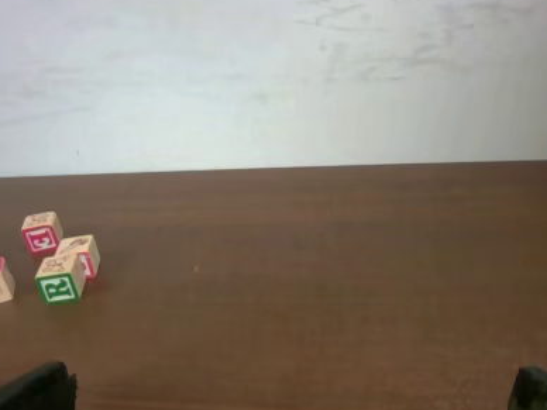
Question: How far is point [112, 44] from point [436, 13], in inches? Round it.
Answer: 15 in

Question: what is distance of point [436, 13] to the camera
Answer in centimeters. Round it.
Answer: 53 cm

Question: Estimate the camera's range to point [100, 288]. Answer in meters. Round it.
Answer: 0.42 m

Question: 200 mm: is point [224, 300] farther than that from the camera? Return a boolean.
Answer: true

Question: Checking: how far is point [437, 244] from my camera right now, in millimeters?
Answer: 434 mm

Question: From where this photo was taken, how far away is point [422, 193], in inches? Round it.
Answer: 21 in

